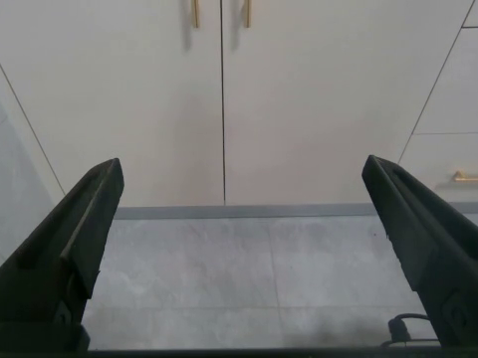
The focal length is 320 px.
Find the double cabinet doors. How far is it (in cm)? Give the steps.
Pixel: (322, 99)
Endpoints: (21, 103), (423, 103)
Apparent size = 423 - 21 = 402 px
Physical size: about 84.1 cm
Distance from the camera = focal length * physical size / apparent size = 320 * 84.1 / 402 = 66.9 cm
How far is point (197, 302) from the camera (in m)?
0.818
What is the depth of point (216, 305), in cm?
81.1
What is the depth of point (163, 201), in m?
0.881
